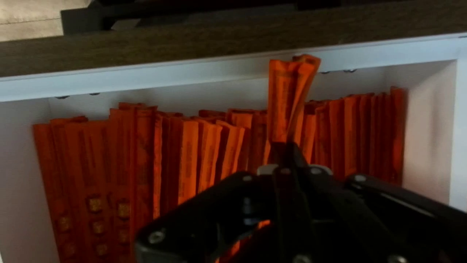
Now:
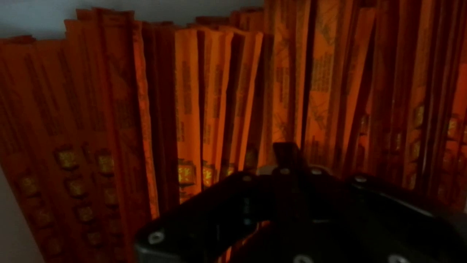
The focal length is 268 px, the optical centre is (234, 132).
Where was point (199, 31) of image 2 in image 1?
[200, 123]
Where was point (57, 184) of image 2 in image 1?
[84, 223]
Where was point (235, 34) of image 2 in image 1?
[224, 127]
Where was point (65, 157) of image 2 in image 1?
[94, 203]
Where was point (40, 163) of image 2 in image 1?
[74, 207]
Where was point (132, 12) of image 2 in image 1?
[156, 106]
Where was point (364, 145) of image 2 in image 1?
hidden
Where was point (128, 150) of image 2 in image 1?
[142, 201]
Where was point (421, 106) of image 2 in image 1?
hidden
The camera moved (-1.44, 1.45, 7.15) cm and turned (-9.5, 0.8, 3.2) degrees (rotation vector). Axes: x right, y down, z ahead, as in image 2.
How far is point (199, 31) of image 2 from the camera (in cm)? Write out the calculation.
In image 1: (200, 123)
Lens distortion: small
Without the rotation = (200, 123) rotated by (9.5, -0.8, -3.2) degrees = (194, 80)
Parallax in y = 80 − 31 = 49 px
Pixels from centre = 80 − 132 = -52 px
Depth = (focal length × move down − pixels from centre × move ahead) ÷ parallax = (268 × 1.45 − (-52) × 7.15) ÷ 49 = (388.6 − (-371.8)) ÷ 49 = 760.4 ÷ 49 = 15.5 cm
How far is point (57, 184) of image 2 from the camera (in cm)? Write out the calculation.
In image 1: (84, 223)
Lens distortion: small
Without the rotation = (84, 223) rotated by (9.5, -0.8, -3.2) degrees = (90, 184)
Parallax in x = 90 − 57 = 33 px
Pixels from centre = 90 − 234 = -144 px
Depth = (focal length × move right − pixels from centre × move ahead) ÷ parallax = (268 × (-1.44) − (-144) × 7.15) ÷ 33 = (-385.92 − (-1029.6)) ÷ 33 = 643.68 ÷ 33 = 19.5 cm
